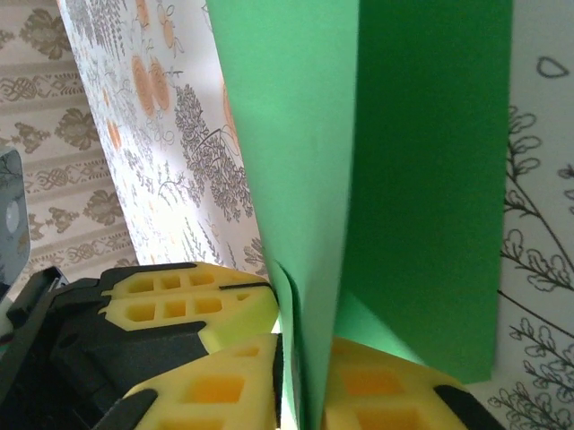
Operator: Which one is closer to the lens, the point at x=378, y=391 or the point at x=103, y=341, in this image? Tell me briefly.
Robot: It's the point at x=378, y=391.
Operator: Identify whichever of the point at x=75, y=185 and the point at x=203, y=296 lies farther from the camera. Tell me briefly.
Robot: The point at x=75, y=185.
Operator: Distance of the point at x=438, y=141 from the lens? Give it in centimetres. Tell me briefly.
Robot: Estimated at 6.4 cm.
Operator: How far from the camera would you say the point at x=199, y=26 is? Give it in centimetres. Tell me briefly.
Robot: It's roughly 13.7 cm from the lens.
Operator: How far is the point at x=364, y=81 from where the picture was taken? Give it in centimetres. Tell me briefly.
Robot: That's 6.9 cm.
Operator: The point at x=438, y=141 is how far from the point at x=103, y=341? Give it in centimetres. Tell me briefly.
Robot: Just about 11.3 cm.
